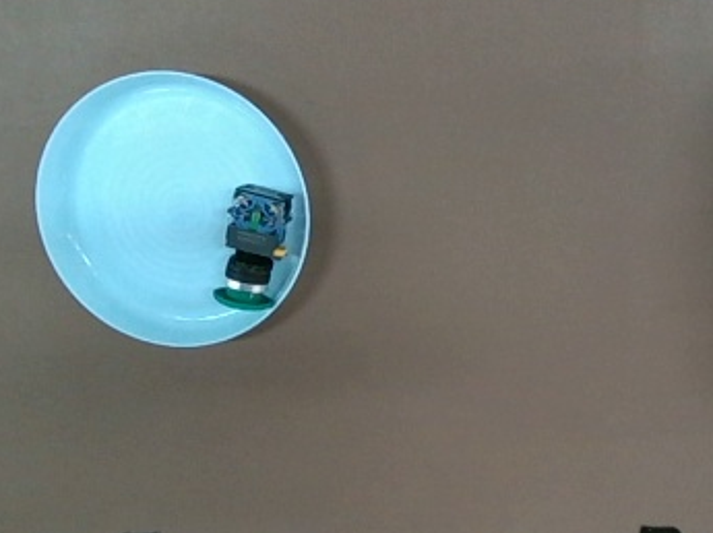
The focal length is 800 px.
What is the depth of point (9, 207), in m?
0.553
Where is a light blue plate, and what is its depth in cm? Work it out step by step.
Pixel: (145, 160)
Edge pixels: (80, 301), (266, 116)
Apparent size = sqrt((266 - 80)**2 + (301 - 116)**2) = 262 px
True size ~ 18.5 cm
Distance = focal length * true size / apparent size = 800 * 18.5 / 262 = 56.5 cm
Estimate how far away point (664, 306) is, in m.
0.538
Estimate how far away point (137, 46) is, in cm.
52.4
